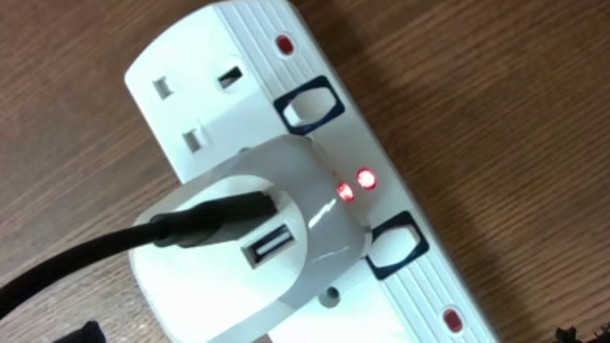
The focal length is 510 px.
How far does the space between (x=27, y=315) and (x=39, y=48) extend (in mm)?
116

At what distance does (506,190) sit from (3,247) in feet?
0.703

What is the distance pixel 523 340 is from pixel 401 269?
55 mm

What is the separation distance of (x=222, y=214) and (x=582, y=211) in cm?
12.6

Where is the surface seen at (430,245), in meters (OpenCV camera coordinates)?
(0.042, 0.025, 0.165)

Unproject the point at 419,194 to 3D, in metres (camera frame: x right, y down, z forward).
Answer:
(0.043, 0.009, 0.183)

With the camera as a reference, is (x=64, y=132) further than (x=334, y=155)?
Yes

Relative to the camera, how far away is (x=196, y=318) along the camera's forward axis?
14.5 centimetres

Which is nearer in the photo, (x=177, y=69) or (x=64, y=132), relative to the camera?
(x=177, y=69)

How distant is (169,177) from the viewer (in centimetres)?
21.1

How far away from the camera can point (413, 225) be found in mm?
166

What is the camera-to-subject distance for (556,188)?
17.0 cm

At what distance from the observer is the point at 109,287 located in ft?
0.717

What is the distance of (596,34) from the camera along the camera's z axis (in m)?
0.166

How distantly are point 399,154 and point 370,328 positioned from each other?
63 mm

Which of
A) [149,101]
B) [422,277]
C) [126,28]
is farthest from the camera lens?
[126,28]

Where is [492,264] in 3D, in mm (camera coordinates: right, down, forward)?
(68, 34, 176)

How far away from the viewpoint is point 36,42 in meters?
0.228

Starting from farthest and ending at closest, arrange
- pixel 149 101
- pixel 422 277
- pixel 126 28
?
pixel 126 28 → pixel 149 101 → pixel 422 277

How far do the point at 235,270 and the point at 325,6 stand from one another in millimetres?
108

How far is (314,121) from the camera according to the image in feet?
0.557

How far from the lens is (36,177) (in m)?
0.228

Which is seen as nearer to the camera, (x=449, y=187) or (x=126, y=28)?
(x=449, y=187)
